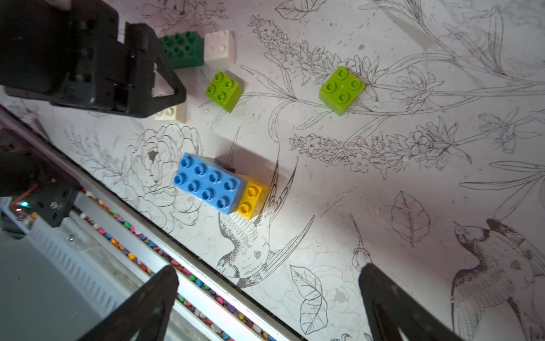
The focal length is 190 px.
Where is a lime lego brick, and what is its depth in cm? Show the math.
Pixel: (343, 87)
Endpoints: (327, 80), (352, 101)
Size in the image = sqrt((352 - 327)^2 + (101 - 80)^2) = 33 px
Physical size ≈ 3.1 cm
Distance from the camera = focal length * physical size / size in the image = 190 * 3.1 / 33 = 17.8 cm
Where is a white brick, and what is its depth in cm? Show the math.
Pixel: (218, 40)
Endpoints: (204, 50), (234, 50)
Size in the image = 234 - 204 = 30 px
Physical size ≈ 3.6 cm
Distance from the camera = focal length * physical size / size in the image = 190 * 3.6 / 30 = 22.8 cm
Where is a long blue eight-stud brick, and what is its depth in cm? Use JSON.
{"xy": [201, 178], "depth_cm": 17.7}
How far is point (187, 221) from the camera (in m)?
0.243
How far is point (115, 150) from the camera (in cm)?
27.7
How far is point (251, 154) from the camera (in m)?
0.230
